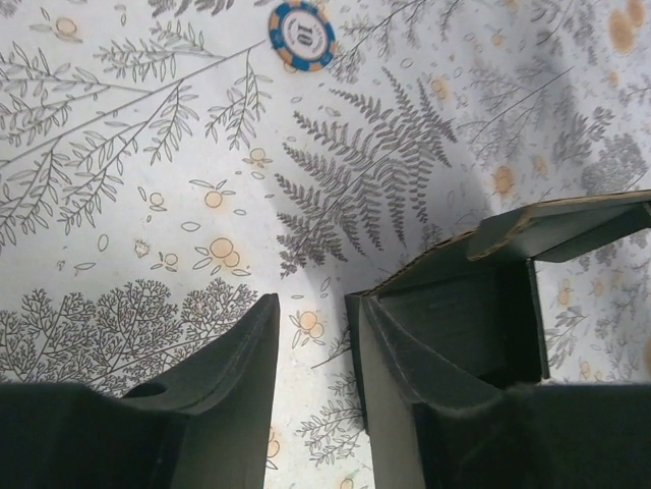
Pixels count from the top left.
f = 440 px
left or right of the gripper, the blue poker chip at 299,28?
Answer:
Left, that's it.
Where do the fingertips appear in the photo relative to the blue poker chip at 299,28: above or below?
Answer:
The fingertips appear below the blue poker chip at 299,28 in the photo.
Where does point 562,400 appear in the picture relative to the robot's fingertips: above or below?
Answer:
Point 562,400 appears below the robot's fingertips in the picture.
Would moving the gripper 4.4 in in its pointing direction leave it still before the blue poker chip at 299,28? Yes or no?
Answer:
yes
